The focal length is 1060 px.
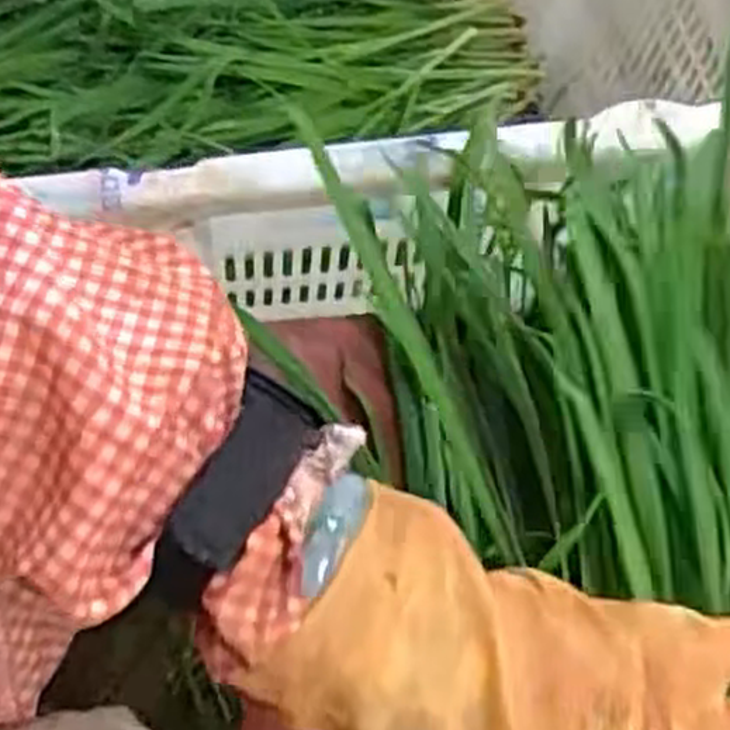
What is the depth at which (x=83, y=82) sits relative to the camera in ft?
2.77

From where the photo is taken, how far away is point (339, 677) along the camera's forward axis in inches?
12.02

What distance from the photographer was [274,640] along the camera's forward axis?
294 millimetres

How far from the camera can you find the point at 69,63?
84.8cm

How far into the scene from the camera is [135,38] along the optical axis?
0.83 m

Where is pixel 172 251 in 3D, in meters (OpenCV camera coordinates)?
(-0.061, -0.036, 0.327)

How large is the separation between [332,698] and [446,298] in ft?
0.61

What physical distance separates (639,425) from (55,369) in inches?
8.80

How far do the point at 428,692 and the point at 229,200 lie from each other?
25.3cm

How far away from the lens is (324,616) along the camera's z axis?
0.30m

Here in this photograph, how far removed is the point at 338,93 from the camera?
0.80 metres

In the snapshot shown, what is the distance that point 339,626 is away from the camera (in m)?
0.30

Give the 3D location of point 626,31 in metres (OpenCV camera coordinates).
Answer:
(0.182, -0.234, 0.732)

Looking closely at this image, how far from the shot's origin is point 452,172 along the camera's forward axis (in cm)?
49.9

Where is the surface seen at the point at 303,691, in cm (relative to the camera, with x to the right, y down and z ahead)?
(-1.8, 8.7, 30.7)
